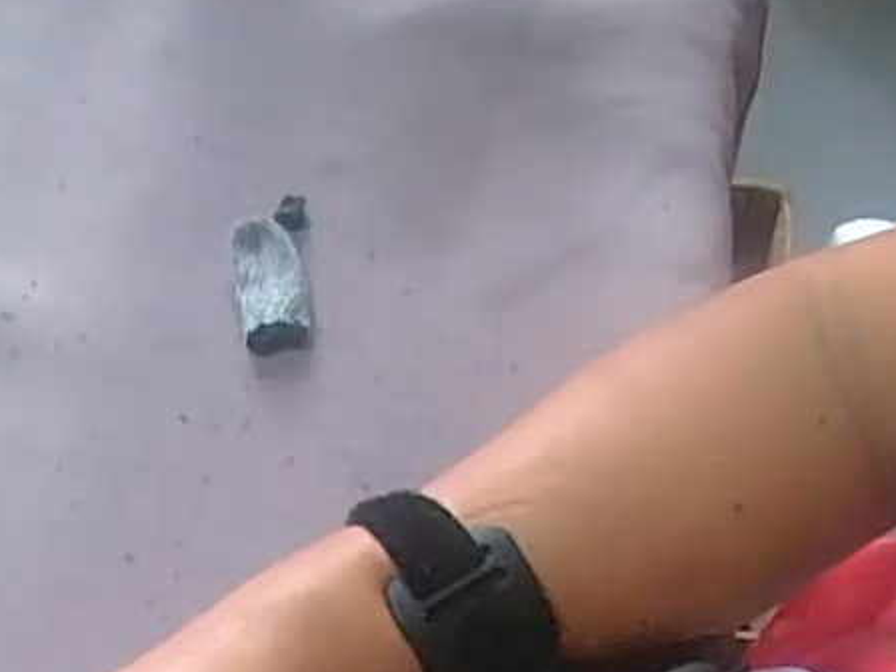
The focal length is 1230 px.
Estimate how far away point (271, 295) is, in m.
0.447
